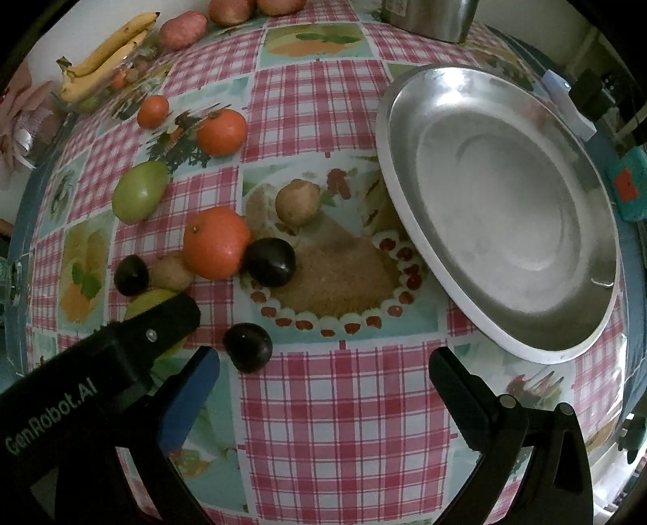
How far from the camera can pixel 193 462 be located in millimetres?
117

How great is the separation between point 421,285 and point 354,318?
0.04 m

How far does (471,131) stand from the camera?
14.5cm

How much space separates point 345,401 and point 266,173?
147 millimetres

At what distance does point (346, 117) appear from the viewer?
15.4cm

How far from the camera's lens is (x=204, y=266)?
0.12m

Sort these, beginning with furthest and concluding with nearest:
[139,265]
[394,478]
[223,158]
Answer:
[223,158] → [139,265] → [394,478]

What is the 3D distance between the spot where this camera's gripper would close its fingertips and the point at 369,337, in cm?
2.5

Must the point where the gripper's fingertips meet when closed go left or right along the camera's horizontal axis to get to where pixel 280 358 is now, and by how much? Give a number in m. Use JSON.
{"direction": "left", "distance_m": 0.024}

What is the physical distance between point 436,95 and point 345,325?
183mm

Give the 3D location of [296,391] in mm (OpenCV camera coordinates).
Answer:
(-14, 63, 127)

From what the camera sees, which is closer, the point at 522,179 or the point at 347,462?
the point at 347,462

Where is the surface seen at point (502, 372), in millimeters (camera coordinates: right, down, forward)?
(112, 59, 116)

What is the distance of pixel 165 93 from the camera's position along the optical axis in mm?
181

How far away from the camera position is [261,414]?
12.5 cm

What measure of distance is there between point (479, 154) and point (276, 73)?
188mm

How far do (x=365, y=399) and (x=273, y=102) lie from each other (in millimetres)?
220

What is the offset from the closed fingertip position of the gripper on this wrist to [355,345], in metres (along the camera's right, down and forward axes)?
(0.016, 0.000, 0.001)

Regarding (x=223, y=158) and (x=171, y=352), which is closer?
(x=171, y=352)

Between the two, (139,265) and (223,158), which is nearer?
(139,265)

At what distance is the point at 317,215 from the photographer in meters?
0.14

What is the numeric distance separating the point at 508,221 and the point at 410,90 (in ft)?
0.37

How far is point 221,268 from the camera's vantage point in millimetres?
117

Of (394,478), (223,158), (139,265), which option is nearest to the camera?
(394,478)

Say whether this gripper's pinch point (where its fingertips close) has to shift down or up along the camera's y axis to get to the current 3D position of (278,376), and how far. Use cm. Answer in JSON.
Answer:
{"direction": "down", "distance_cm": 1.9}

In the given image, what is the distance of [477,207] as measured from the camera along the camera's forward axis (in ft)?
0.45

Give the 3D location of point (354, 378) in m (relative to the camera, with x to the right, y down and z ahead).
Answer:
(0.017, 0.055, 0.127)
